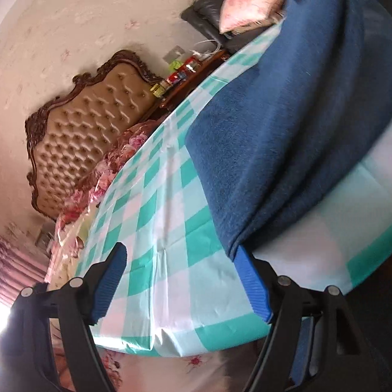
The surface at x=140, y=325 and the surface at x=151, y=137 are 22.4 in apart.
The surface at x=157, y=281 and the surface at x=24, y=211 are 109.0 in apart.
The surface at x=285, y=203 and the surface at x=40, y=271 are 106.9 in apart.
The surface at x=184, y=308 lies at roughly 5.4 in from the camera.
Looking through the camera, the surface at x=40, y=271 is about 64.1 in away.
